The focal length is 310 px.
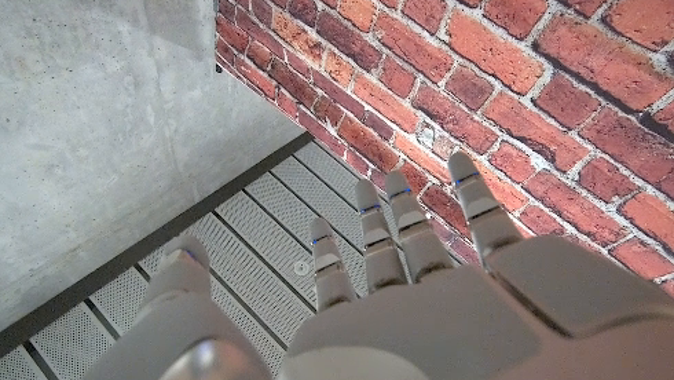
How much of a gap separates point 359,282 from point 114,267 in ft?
3.535

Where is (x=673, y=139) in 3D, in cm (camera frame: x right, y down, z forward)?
(51.0, -6.8, 46.6)

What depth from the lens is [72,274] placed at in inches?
46.59

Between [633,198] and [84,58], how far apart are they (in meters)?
1.271

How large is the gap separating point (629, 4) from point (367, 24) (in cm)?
42.8

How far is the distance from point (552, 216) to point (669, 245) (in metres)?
0.177

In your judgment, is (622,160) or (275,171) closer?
(622,160)

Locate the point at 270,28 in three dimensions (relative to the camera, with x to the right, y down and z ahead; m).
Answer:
(-0.183, -0.404, 0.877)

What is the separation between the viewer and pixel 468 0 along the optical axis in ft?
1.798

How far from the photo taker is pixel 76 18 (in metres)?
0.784

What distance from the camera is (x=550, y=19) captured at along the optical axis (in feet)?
1.612

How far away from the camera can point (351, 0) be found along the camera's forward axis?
682 millimetres

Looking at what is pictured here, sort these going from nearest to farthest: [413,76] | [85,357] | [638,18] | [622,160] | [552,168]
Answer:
[638,18] → [622,160] → [552,168] → [413,76] → [85,357]

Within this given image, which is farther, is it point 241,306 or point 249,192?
point 249,192

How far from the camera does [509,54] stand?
54.6 centimetres

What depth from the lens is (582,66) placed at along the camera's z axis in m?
0.494

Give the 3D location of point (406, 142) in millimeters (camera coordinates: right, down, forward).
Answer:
(176, -107, 780)

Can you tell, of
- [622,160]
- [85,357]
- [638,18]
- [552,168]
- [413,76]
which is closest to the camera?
[638,18]

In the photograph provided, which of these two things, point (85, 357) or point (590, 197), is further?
point (85, 357)

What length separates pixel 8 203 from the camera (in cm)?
87.4

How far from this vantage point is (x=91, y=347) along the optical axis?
1107 mm

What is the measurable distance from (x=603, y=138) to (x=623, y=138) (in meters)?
0.026
